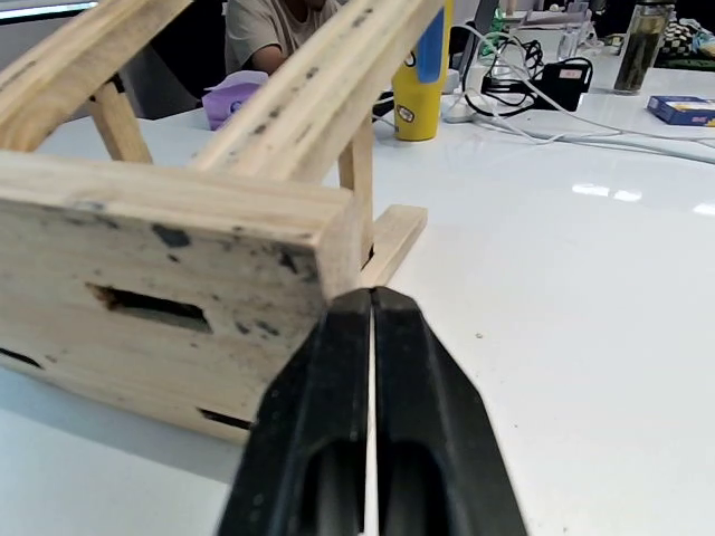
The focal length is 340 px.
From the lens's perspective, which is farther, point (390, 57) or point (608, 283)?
point (608, 283)

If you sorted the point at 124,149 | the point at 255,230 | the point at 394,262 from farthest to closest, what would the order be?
the point at 394,262, the point at 124,149, the point at 255,230

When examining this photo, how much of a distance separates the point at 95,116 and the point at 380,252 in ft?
0.65

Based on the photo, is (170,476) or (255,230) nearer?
(255,230)

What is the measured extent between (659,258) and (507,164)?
0.22 metres

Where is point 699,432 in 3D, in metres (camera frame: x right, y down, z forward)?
(0.165, 0.072, 0.162)

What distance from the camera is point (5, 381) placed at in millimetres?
211

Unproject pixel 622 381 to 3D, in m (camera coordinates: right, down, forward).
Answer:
(0.144, 0.053, 0.187)

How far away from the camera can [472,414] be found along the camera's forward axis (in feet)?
0.20

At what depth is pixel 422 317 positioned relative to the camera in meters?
0.08

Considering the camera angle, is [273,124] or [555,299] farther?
[555,299]

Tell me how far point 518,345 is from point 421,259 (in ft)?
0.35

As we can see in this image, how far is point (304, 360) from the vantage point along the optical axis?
6.8 cm

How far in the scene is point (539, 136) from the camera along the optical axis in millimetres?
512

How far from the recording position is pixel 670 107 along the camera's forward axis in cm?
51.9

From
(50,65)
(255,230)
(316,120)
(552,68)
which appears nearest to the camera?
(255,230)

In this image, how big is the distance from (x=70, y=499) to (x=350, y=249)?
0.19m

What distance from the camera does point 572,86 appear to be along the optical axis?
0.59 m

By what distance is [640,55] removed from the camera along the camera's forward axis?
63.4cm

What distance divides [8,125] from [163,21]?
0.373ft

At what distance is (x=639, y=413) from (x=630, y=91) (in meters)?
0.79

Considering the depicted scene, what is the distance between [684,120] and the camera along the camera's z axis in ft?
1.68

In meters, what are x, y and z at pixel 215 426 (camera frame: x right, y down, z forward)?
(-0.072, 0.069, 0.167)
